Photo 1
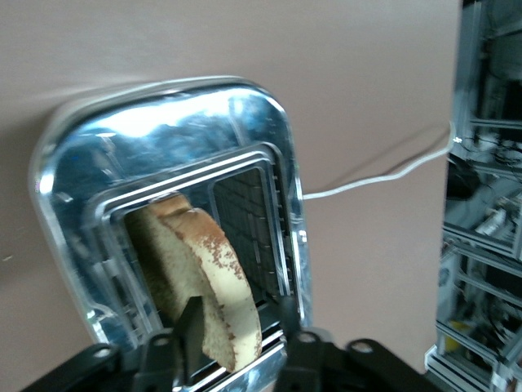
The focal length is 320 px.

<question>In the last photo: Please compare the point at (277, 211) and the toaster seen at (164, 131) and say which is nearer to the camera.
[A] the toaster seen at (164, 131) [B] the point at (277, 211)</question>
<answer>A</answer>
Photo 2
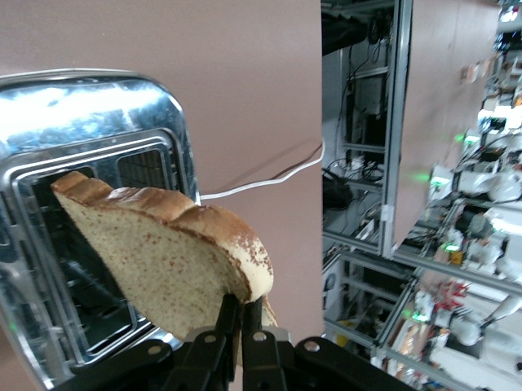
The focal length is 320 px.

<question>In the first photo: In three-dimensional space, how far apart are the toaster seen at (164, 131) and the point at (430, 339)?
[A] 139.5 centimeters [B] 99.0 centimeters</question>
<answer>B</answer>
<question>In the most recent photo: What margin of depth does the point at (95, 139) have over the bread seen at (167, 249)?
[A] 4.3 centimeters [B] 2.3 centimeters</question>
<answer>A</answer>
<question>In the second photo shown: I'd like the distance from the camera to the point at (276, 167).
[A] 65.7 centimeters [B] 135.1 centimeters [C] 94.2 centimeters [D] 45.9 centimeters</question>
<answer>A</answer>
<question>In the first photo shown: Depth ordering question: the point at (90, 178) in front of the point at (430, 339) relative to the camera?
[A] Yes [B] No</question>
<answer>A</answer>
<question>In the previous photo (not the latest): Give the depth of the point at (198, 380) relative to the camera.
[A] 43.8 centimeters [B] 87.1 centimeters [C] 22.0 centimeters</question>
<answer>C</answer>
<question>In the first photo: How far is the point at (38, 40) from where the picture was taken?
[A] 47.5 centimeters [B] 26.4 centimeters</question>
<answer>B</answer>
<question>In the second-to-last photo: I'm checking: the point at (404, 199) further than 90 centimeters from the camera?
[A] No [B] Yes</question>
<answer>A</answer>
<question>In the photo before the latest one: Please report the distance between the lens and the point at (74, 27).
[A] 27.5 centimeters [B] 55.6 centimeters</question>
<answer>A</answer>
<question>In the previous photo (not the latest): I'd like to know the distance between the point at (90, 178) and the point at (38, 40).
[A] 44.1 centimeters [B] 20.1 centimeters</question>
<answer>B</answer>
